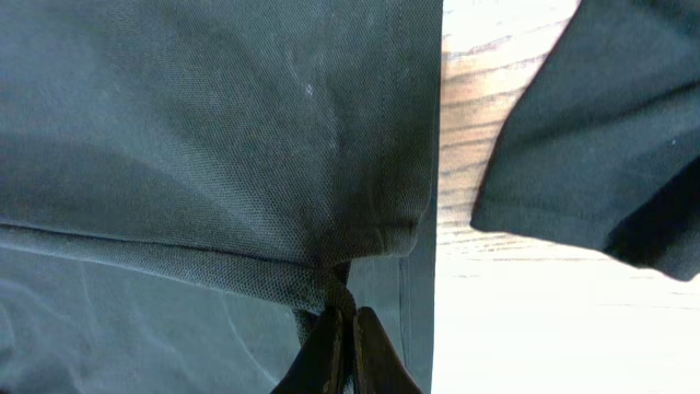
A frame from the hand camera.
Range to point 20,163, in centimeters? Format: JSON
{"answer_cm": 19.8}

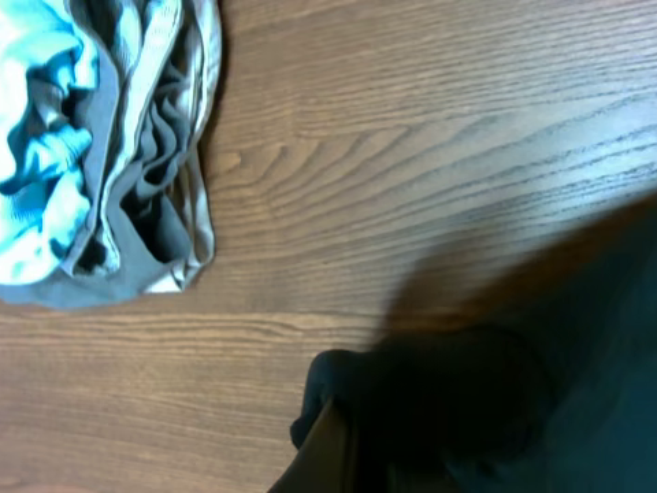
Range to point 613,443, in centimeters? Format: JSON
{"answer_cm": 23.9}

